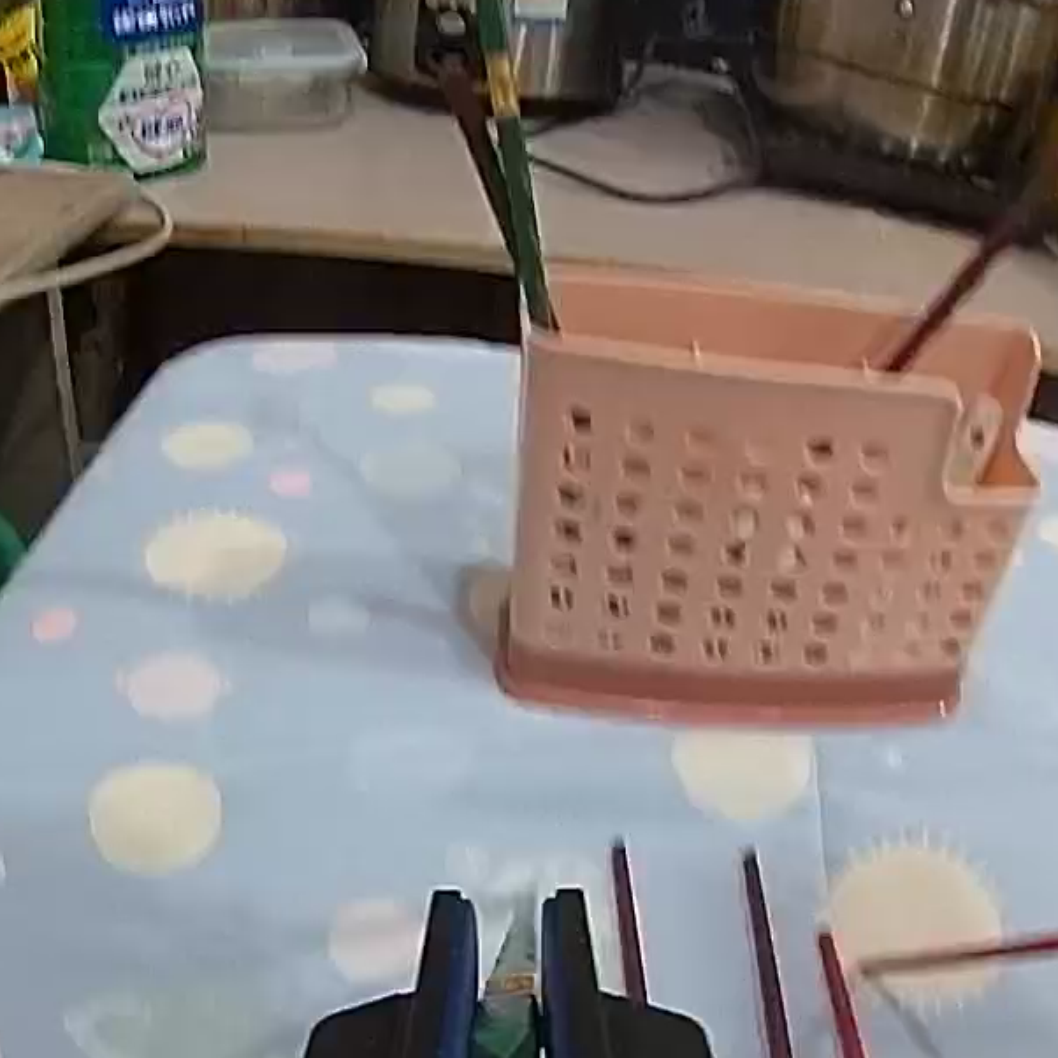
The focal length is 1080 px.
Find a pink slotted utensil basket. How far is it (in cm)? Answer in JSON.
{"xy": [754, 524], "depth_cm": 34.8}
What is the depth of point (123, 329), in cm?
83.0
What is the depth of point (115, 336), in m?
0.83
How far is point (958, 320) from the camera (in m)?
0.36
